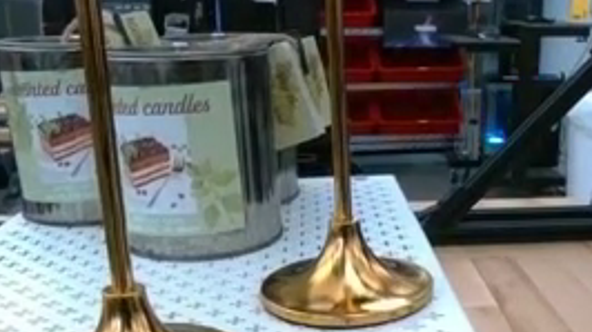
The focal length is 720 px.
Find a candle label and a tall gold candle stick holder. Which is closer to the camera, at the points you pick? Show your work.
Candle label: at (176, 123), depth ≈ 30.6 cm
Tall gold candle stick holder: at (354, 288), depth ≈ 26.6 cm
Comparison: 26.6 < 30.6
Answer: tall gold candle stick holder
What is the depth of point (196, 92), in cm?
30.5
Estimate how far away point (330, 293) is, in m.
0.266
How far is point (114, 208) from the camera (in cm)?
19.9
